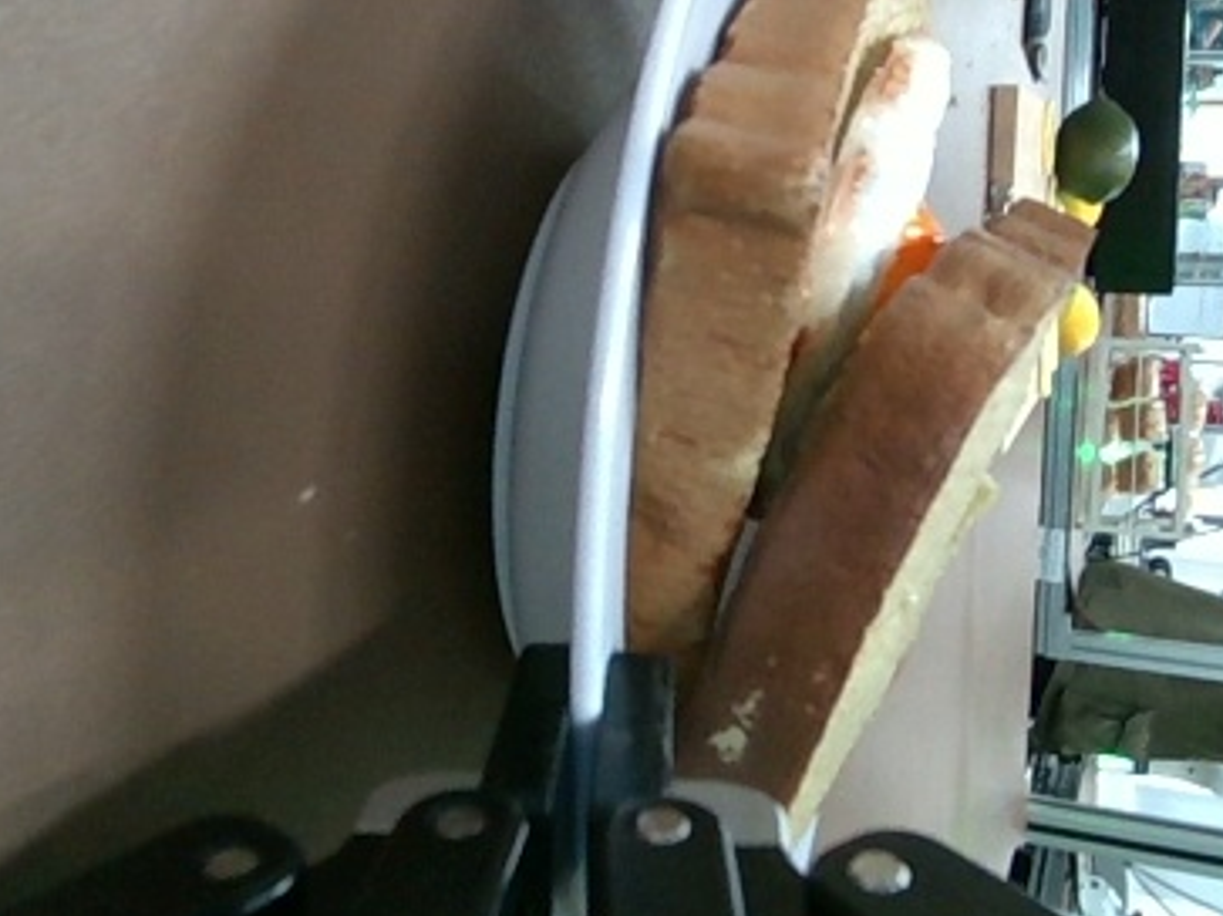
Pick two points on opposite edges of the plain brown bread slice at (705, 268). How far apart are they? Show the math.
Physical size ≈ 1.9 cm
Opposite edges: (650, 249), (802, 303)
Apparent size = √((802 - 650)² + (303 - 249)²) = 161 px
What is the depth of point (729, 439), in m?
0.164
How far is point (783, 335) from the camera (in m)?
0.160
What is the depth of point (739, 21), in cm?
18.0
